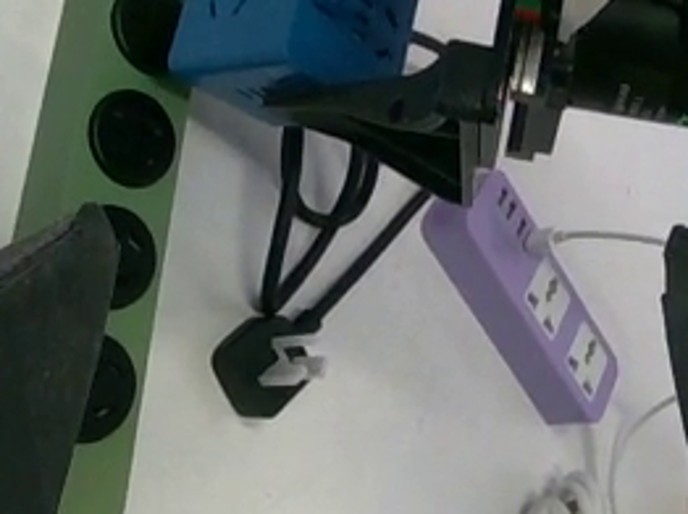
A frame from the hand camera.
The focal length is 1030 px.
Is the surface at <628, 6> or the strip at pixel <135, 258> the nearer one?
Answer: the surface at <628, 6>
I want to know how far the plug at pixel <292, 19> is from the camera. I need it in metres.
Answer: 0.327 metres
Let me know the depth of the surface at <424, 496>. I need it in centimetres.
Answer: 52.2 centimetres
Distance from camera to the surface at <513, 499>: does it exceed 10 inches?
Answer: yes
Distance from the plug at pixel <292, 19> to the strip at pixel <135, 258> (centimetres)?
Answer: 10.8 centimetres
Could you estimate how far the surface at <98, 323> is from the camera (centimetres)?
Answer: 15.1 centimetres
